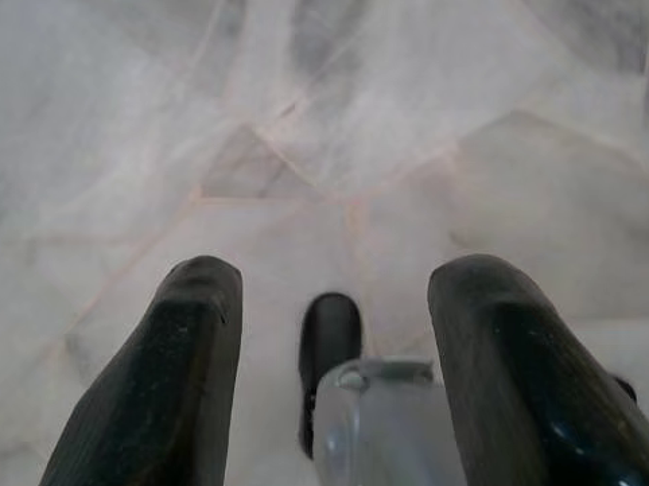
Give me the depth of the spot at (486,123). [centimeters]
65 cm
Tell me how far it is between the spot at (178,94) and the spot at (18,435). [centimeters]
45 cm
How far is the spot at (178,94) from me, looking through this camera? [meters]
0.63 m
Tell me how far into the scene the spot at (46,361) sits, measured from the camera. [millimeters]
630 mm
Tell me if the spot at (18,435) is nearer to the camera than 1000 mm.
yes
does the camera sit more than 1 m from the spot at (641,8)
no
